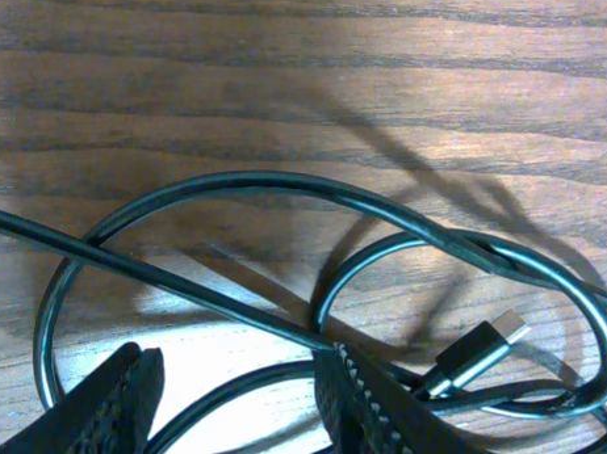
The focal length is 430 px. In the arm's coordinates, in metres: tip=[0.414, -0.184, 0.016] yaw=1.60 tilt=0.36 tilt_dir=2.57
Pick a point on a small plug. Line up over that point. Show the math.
Small plug: pixel (481, 348)
Going straight down, the gripper lands at: (219, 327)
Gap right in the image: about 0.072 m
Gap up in the image: about -0.006 m
Image right, in the arm's axes = (cos(yaw), sin(yaw)) = (cos(1.60), sin(1.60)) = (-0.029, 1.000)
Image up, in the arm's axes = (-sin(yaw), cos(yaw)) = (-1.000, -0.029)
Move = gap right * image right + gap up * image up = 0.072 * (-0.029, 1.000) + (-0.006) * (-1.000, -0.029) = (0.004, 0.072) m
Goal = tip + move = (0.414, -0.184) + (0.004, 0.072) = (0.418, -0.112) m
Distance to move = sqrt(0.004^2 + 0.072^2) = 0.072 m
Already lined up (within 0.02 m)? 0.072 >= 0.02, so no
